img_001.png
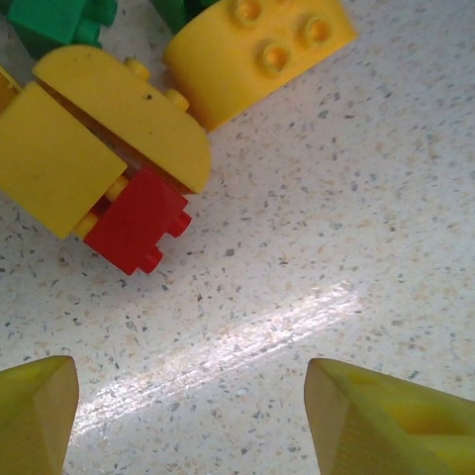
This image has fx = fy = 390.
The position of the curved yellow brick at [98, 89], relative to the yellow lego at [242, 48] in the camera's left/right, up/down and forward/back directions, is 2 inches left, 0 inches down and 0 inches forward.
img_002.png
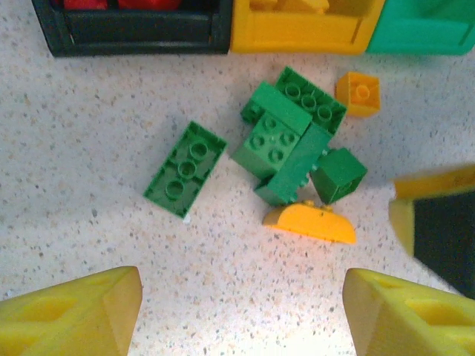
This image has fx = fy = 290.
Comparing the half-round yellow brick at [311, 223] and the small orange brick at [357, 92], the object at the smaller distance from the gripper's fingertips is the half-round yellow brick.
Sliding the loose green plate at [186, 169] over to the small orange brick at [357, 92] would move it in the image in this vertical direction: up.
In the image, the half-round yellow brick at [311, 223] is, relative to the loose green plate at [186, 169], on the right.
